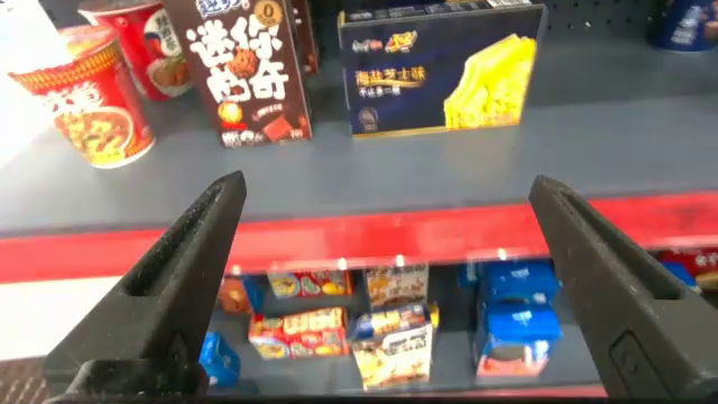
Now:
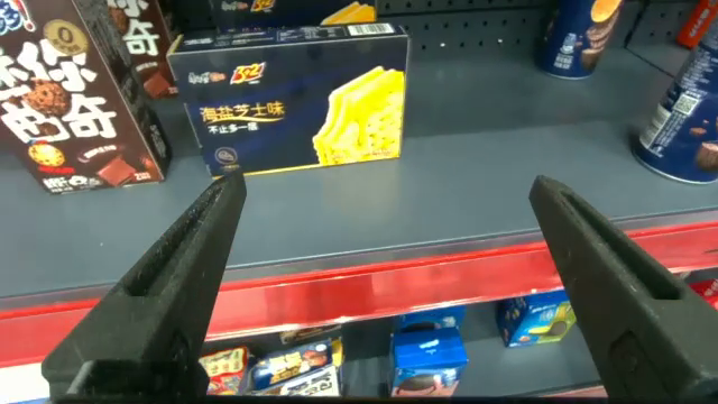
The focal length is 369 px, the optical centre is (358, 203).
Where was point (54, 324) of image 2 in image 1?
[243, 242]
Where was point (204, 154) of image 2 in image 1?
[350, 115]
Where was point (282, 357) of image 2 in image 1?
[382, 314]
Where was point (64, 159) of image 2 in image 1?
[241, 117]
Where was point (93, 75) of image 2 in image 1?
[280, 44]
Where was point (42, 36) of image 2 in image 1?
[252, 12]
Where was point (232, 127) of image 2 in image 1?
[379, 89]
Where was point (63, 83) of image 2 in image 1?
[257, 51]
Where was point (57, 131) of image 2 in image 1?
[243, 92]
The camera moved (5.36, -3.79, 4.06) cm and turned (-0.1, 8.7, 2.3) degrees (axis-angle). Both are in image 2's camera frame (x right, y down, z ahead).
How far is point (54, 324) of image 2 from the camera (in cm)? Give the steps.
Same point in image 1: (243, 242)
Lens distortion: small
With the camera's turn undone = (243, 242) rotated by (0.1, -8.7, -2.3) degrees = (180, 250)
Parallax in x = 180 - 54 = 126 px
Pixels from centre = 180 - 358 = -178 px
Depth = (focal length * move right - pixels from centre * move ahead) / parallax = (369 * 5.36 - (-178) * 4.06) / 126 = (1977.84 - (-722.68)) / 126 = 2700.52 / 126 = 21.4 cm
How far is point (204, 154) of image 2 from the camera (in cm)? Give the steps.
Same point in image 1: (350, 115)
Lens distortion: small
With the camera's turn undone = (350, 115) rotated by (0.1, -8.7, -2.3) degrees = (290, 114)
Parallax in x = 290 - 204 = 86 px
Pixels from centre = 290 - 358 = -68 px
Depth = (focal length * move right - pixels from centre * move ahead) / parallax = (369 * 5.36 - (-68) * 4.06) / 86 = (1977.84 - (-276.08)) / 86 = 2253.92 / 86 = 26.2 cm
